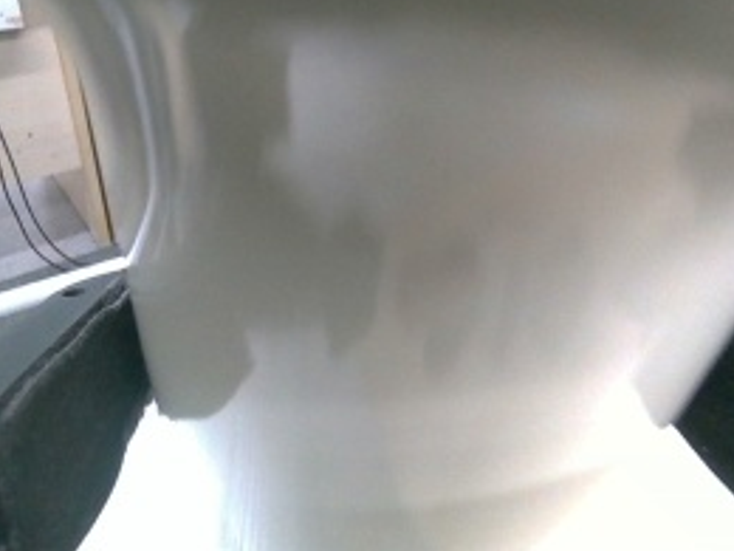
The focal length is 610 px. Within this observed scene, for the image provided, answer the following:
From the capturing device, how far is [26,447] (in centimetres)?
6.6

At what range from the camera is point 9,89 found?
1291mm

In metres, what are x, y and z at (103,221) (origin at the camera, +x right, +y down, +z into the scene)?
(-0.674, -0.137, 1.533)

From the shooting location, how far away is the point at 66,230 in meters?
1.624

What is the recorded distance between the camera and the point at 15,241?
159.8 cm

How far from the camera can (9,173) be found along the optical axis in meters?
1.399

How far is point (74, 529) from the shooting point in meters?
0.075

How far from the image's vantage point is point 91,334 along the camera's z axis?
77mm

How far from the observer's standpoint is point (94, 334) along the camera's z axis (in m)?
0.077

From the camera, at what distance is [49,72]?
1.311m
